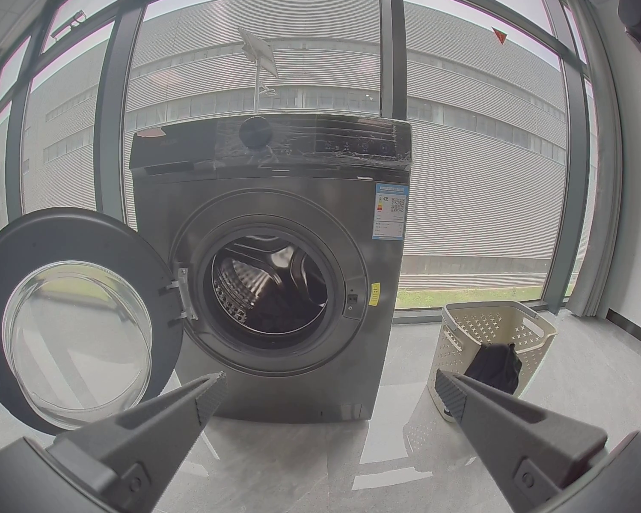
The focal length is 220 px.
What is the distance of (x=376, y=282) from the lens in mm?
468

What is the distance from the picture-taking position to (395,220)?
43.0 centimetres

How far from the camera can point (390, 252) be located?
44.9 cm

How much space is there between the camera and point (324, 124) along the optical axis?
0.38 metres

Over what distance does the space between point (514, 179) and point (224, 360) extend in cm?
164.9

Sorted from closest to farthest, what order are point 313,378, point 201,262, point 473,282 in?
1. point 201,262
2. point 313,378
3. point 473,282

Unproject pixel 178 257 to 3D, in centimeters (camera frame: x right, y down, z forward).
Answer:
(-31.6, 0.0, 44.6)

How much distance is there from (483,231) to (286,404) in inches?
50.95

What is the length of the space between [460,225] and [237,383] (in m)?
1.24

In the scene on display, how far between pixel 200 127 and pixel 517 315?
114.5 centimetres

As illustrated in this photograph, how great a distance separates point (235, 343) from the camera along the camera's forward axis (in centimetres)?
51.2

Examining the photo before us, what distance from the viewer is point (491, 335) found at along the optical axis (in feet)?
2.38

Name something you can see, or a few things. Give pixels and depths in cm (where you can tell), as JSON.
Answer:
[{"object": "cream laundry basket", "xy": [515, 324], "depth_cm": 66.7}, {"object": "grey washing machine", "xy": [276, 269]}, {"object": "dark garment", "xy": [495, 365], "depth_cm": 43.9}]

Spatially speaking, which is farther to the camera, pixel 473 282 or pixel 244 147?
pixel 473 282

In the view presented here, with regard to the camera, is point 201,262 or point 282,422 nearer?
point 201,262

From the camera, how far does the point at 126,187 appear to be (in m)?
1.00

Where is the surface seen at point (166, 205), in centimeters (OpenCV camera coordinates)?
(-32.3, -10.9, 40.7)

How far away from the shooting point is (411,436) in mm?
547
